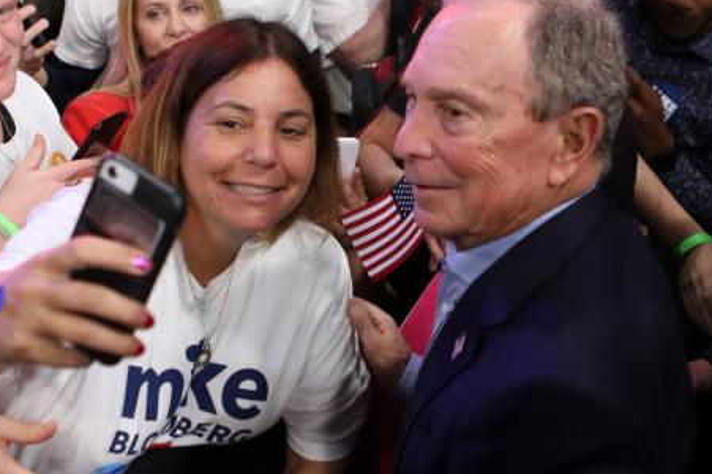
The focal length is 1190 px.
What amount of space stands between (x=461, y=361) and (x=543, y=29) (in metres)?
0.54

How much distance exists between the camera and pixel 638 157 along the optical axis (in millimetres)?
3315

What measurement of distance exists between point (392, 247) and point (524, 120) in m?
1.25

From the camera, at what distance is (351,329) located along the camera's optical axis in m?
2.39

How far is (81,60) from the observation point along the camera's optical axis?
4086mm

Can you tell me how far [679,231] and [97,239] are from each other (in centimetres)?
228

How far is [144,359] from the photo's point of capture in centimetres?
211

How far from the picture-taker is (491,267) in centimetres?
193

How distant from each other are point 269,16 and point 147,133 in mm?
2185

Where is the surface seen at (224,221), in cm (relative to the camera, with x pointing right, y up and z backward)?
(-24, 3, -216)

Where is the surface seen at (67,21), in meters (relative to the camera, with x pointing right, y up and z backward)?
(-1.01, 0.75, -4.07)

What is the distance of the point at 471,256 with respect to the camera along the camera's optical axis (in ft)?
6.71

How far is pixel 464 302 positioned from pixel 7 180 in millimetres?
1079

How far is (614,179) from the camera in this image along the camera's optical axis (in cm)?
289

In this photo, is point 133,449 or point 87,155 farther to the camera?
point 87,155

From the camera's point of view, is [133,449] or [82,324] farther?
[133,449]

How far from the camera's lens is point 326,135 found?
2.36 meters

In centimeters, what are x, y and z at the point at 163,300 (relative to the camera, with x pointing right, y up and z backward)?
(-35, -12, -213)

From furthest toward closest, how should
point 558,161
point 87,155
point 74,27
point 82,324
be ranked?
point 74,27, point 87,155, point 558,161, point 82,324

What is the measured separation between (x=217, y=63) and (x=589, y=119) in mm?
688

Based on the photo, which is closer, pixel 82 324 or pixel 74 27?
pixel 82 324

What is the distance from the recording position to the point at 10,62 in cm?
262

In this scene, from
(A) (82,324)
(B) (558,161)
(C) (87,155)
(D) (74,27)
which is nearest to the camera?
(A) (82,324)
